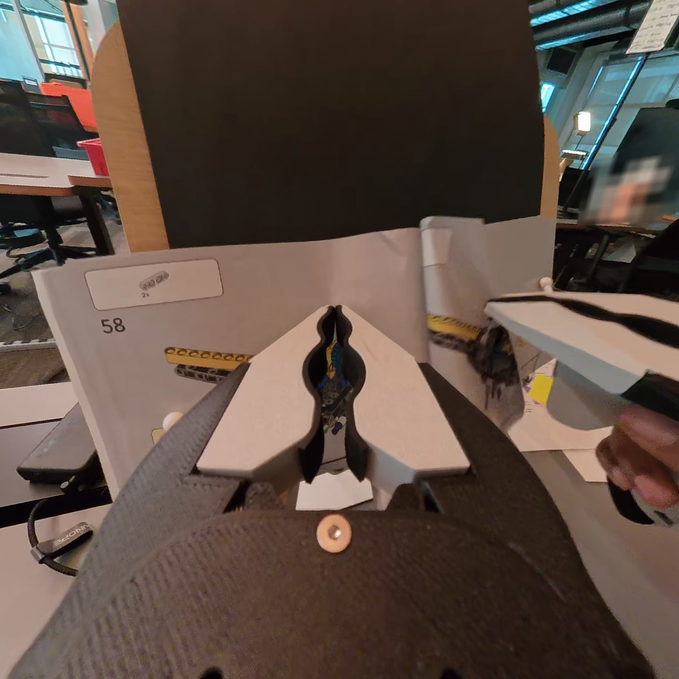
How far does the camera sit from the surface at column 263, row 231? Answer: 13.7 cm
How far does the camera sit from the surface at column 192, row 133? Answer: 12.1 cm
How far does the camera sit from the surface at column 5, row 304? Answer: 161.7 cm
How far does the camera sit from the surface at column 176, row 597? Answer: 4.3 cm
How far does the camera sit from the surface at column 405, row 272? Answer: 15.2 cm
